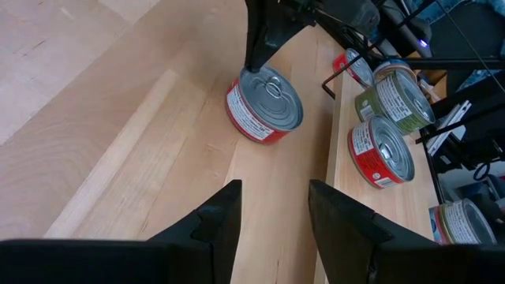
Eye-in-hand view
Question: If the red-labelled tin at pixel [358, 70] were slid sideways to the nearer side edge of the photo, which edge would it reach, right or left?
Answer: right

Question: If you stood where the camera is, facing the same way, which way, left or right, would you turn your head to look straight at the green-labelled tin at pixel [395, 99]?
Answer: right

